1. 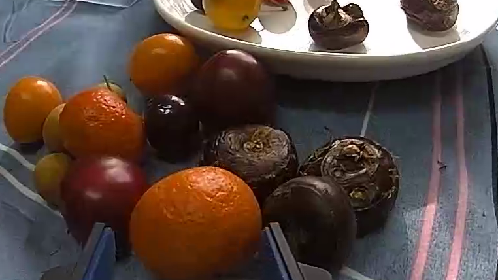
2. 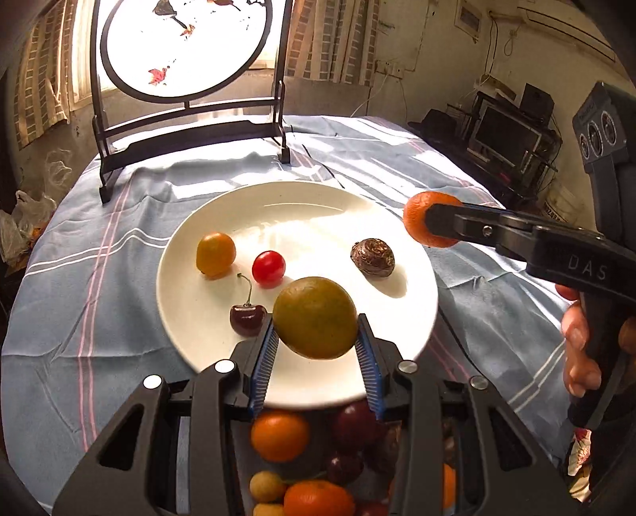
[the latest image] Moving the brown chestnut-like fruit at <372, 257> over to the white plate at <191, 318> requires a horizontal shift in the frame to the left.
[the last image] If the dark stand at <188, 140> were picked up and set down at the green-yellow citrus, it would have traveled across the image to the right.
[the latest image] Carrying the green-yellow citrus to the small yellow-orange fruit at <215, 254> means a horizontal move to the left in the frame.
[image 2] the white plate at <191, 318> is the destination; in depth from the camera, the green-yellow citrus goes farther
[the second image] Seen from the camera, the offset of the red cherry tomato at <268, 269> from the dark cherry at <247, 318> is 0.01 m right, 0.04 m up and 0.03 m forward.
